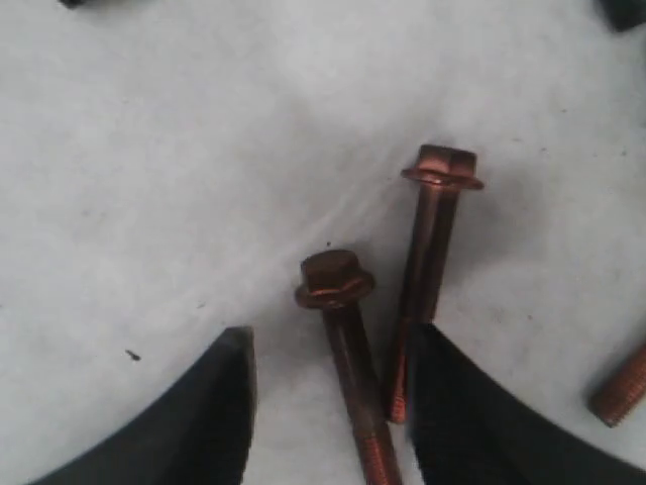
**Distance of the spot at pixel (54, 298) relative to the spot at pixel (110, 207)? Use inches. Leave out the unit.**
1.0

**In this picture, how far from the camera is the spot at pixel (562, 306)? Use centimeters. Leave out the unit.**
15.7

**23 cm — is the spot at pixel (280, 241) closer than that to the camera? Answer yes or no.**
Yes

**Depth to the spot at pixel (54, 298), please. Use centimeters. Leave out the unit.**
12.7

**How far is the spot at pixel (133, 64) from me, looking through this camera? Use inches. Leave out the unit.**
5.0

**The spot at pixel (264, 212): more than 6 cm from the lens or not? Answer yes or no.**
Yes

